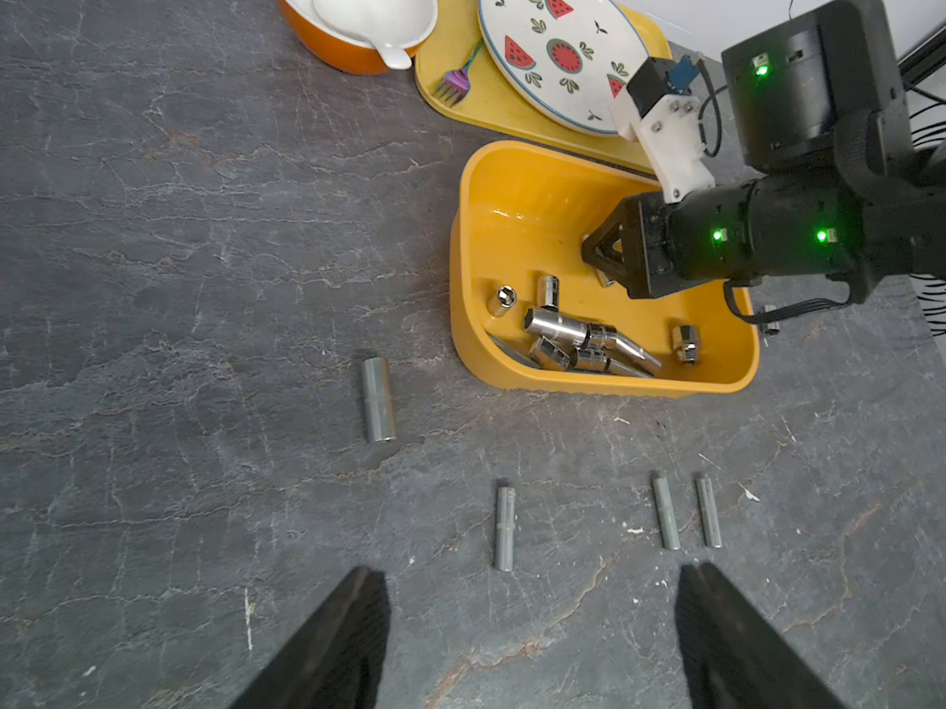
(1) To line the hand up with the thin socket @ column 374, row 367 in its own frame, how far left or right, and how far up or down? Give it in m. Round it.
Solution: The sideways and vertical offset from the gripper's axis to the thin socket @ column 374, row 367 is 0.10 meters to the left and 0.07 meters down.
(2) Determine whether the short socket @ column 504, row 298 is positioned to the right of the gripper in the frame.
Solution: No.
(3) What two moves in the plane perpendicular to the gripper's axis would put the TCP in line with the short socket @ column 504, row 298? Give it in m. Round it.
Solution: Move 0.02 meters to the left and 0.06 meters down.
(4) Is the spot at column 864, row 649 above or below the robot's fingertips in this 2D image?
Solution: In the 2D image, the spot at column 864, row 649 is below the robot's fingertips.
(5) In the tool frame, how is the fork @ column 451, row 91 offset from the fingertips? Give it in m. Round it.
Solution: The fingertips will meet the fork @ column 451, row 91 after a gripper-frame move of 0.07 meters to the left, 0.06 meters up and 0.39 meters forward.
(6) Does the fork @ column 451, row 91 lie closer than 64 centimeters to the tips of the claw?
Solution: Yes.
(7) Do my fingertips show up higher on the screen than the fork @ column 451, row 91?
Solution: No.
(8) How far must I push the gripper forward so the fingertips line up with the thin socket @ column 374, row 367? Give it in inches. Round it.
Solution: Roughly 7 inches.
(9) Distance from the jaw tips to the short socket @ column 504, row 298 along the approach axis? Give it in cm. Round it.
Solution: Roughly 26 centimeters ahead of the tips.
